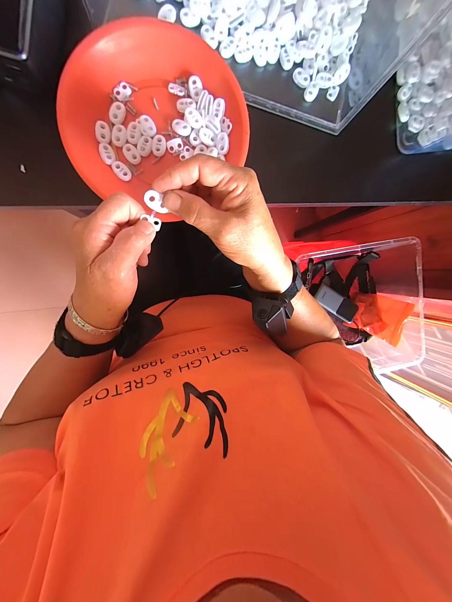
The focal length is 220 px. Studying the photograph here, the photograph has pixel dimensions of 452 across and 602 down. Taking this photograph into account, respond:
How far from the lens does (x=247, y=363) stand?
234 millimetres

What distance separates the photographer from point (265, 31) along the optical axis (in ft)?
0.83

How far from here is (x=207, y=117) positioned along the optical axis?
0.840ft

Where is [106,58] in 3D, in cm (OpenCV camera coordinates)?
(-12.5, -25.4, 23.1)

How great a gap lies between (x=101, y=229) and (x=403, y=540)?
0.928 ft

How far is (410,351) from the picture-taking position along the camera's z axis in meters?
0.69

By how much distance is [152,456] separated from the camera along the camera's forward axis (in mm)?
176

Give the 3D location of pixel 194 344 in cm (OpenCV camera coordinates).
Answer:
(-3.9, 5.5, 27.7)

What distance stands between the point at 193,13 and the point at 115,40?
9.3 centimetres

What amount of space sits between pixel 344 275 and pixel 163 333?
1.779ft

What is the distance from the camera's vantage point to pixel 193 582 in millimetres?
125

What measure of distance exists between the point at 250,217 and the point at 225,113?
0.538 ft

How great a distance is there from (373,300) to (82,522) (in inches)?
27.21

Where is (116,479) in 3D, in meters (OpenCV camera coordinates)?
(-0.080, 0.132, 0.163)

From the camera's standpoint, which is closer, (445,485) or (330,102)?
(445,485)

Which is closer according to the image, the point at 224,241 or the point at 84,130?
the point at 224,241

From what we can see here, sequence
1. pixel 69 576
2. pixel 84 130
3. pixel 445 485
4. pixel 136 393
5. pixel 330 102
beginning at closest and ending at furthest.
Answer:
pixel 69 576 → pixel 445 485 → pixel 136 393 → pixel 84 130 → pixel 330 102

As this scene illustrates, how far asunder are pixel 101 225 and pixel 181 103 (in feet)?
0.63

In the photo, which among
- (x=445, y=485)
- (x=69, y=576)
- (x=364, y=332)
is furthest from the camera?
(x=364, y=332)

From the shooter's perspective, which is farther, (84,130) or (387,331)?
(387,331)

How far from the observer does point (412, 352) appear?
682 millimetres

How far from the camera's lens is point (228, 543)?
5.39 inches

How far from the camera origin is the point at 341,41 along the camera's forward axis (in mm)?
261
